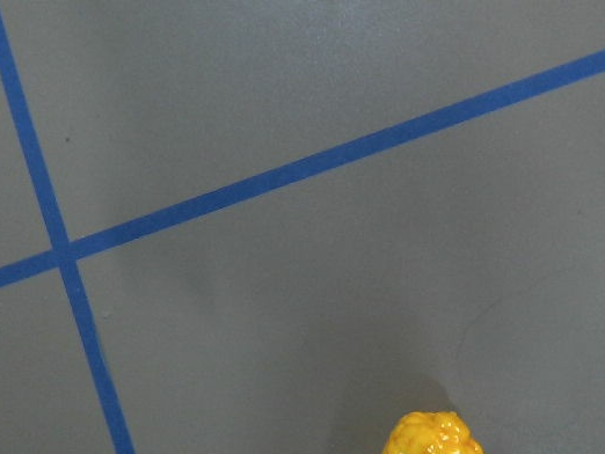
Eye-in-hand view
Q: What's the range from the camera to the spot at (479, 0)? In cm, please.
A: 26.0 cm
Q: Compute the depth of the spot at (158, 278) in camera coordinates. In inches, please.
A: 11.1 in
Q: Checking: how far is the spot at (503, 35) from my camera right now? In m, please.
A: 0.258 m
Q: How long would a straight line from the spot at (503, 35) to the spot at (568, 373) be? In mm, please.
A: 168 mm
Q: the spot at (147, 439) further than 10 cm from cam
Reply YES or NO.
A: YES
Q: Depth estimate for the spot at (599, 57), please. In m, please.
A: 0.252 m
